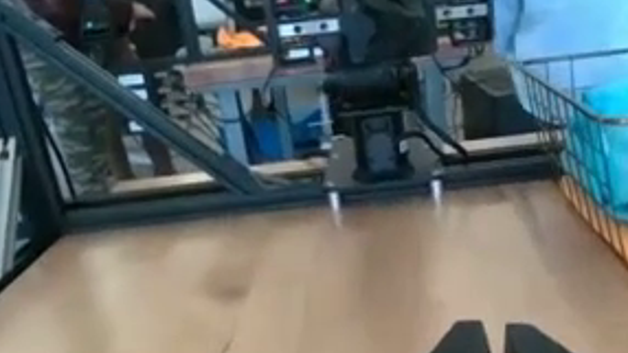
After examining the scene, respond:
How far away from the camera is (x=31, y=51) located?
0.766 metres

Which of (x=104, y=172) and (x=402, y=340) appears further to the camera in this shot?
(x=104, y=172)

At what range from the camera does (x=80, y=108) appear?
83.8 cm

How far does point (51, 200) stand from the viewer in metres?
0.807

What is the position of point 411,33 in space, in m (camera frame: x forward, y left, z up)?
(0.552, -0.076, 0.107)

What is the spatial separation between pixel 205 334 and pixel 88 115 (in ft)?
1.330

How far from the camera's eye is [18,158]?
776 millimetres

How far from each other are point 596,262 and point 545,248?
49 millimetres

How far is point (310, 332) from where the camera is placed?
50.8cm

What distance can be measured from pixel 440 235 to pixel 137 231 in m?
0.339

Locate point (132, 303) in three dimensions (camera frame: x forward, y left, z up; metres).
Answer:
(0.614, 0.149, -0.108)

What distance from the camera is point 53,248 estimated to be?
0.786 metres

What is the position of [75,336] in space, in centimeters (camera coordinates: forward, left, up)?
(57.0, 18.2, -12.5)

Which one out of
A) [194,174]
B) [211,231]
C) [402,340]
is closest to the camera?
[402,340]

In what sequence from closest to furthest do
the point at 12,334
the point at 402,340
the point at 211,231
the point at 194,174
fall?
the point at 402,340 < the point at 12,334 < the point at 211,231 < the point at 194,174

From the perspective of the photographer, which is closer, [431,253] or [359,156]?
[431,253]

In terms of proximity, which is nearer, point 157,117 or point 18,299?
point 18,299

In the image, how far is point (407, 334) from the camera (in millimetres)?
484

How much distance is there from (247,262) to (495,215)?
23.8cm

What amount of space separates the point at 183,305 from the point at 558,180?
1.273 ft

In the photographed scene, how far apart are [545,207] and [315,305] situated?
0.269 meters

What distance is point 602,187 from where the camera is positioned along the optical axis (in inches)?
21.53

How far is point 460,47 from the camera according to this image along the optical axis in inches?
24.70
